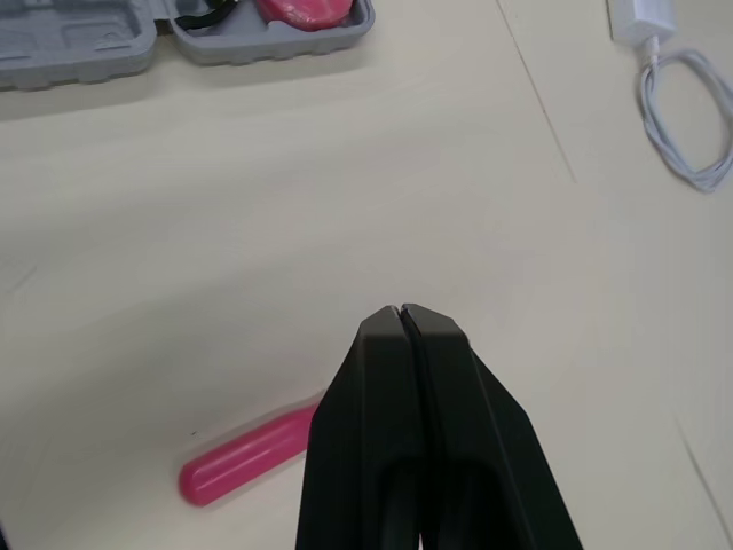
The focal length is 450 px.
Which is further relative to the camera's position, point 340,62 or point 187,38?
point 340,62

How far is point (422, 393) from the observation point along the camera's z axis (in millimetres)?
68

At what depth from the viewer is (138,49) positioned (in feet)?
0.694

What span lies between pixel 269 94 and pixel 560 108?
229 mm

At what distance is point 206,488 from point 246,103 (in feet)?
0.635

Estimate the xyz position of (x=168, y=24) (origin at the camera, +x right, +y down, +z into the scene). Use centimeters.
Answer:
(-10.1, -13.0, 22.5)

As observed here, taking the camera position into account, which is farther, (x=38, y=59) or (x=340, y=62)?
(x=340, y=62)

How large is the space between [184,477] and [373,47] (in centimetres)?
26.3

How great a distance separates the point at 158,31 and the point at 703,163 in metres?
0.459

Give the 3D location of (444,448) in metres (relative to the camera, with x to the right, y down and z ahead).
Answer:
(0.010, 0.022, 0.058)

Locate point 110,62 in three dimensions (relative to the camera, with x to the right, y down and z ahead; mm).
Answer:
(-120, -102, 207)

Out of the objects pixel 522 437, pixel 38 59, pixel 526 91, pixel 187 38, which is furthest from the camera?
pixel 526 91

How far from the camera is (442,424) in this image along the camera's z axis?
61 mm

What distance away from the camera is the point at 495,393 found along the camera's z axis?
6.8cm

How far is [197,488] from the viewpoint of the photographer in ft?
0.648

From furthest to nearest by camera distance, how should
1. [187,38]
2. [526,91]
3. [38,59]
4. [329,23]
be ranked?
1. [526,91]
2. [329,23]
3. [187,38]
4. [38,59]

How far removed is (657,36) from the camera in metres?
0.384

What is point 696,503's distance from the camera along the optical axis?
1.112 feet

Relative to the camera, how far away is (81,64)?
0.665 feet

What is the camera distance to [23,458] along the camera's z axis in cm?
18.6

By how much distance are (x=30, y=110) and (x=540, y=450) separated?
0.808 feet
